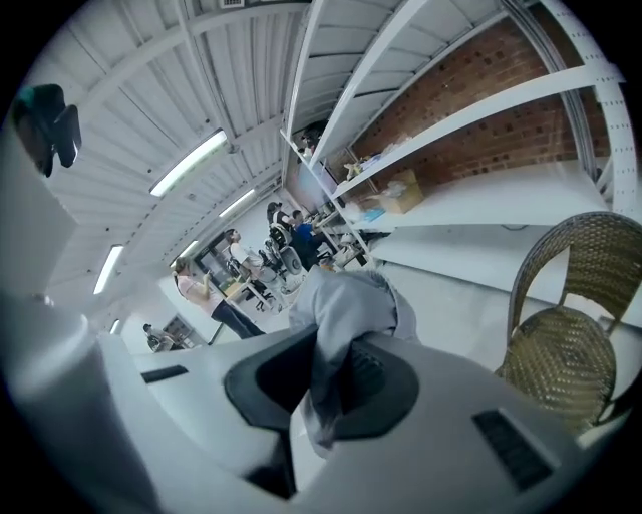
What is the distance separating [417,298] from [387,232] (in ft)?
4.61

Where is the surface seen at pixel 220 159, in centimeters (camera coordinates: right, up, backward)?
(-176.9, 157.4, -196.7)

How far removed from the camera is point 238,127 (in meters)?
1.85

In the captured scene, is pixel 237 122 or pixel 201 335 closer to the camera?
pixel 237 122

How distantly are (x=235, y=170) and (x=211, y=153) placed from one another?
1.09 meters

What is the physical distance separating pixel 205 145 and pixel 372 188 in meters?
2.16

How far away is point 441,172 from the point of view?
3.394ft

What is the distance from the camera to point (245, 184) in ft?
12.83

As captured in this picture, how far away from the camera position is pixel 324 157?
149.2 centimetres

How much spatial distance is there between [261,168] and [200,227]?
2480mm

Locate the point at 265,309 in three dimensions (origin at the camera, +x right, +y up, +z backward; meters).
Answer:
(-1.325, -1.206, -3.029)

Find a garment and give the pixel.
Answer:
[347, 301]

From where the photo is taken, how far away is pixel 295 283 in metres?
2.14

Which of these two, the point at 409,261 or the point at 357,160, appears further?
the point at 357,160

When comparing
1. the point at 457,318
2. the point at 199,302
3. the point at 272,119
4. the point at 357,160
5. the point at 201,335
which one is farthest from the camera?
the point at 201,335

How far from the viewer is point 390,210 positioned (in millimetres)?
1225

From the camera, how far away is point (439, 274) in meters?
1.12

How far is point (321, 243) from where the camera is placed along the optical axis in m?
3.01
